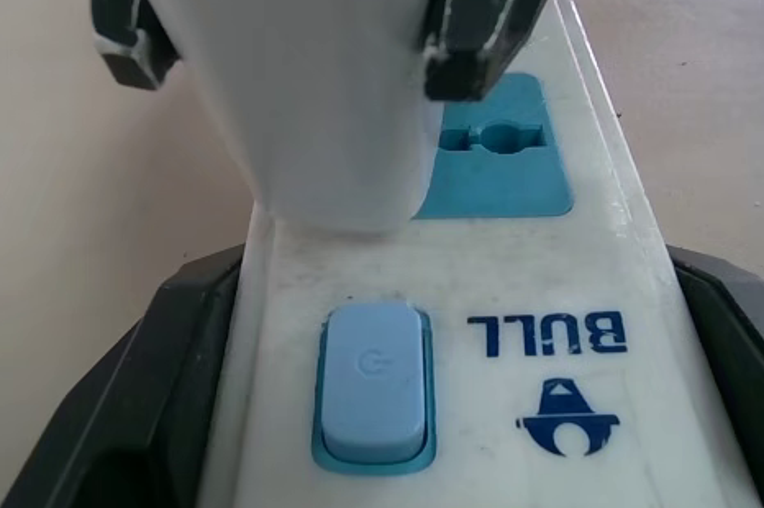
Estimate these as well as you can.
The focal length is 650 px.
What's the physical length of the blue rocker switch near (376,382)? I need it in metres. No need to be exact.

Roughly 0.02 metres.

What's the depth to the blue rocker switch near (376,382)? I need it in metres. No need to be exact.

Roughly 0.07 metres.

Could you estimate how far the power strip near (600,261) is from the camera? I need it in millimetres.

Roughly 88 millimetres.

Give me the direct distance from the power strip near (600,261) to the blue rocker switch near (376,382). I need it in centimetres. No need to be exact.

Roughly 4 centimetres.

